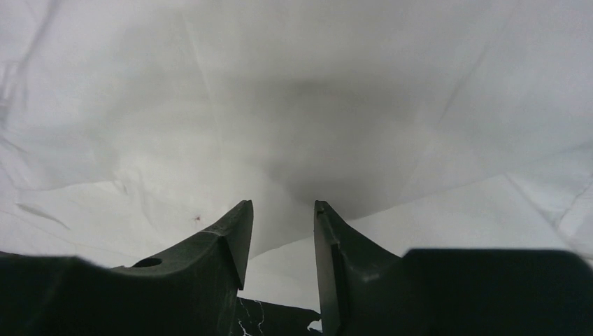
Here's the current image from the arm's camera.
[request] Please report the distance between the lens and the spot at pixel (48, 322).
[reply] 3.1 centimetres.
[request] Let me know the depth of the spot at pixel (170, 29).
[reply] 15.1 centimetres.
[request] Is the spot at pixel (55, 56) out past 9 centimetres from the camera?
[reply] Yep.
